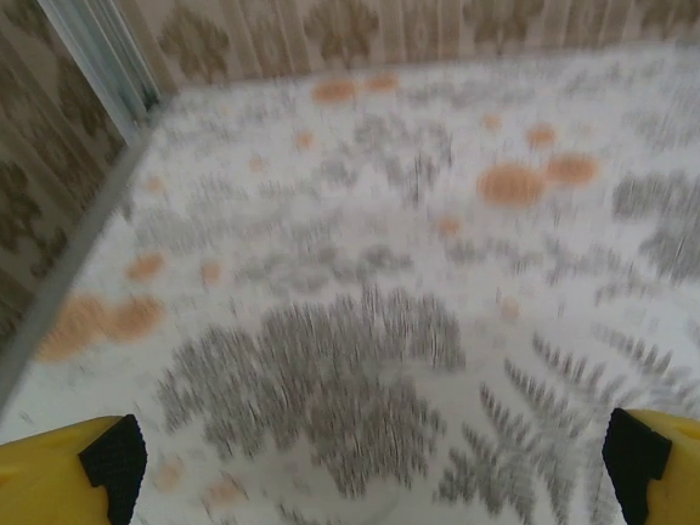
Operator: From the camera's point of view, is point x=259, y=509 more than 9 cm away?
[1] No [2] Yes
Robot: 2
Operator: I'd like the distance from the camera to point x=695, y=35.
[1] 28 cm [2] 39 cm
Robot: 2
Operator: What distance is point x=441, y=269 from the camera at?
[1] 54 cm [2] 26 cm
Robot: 2
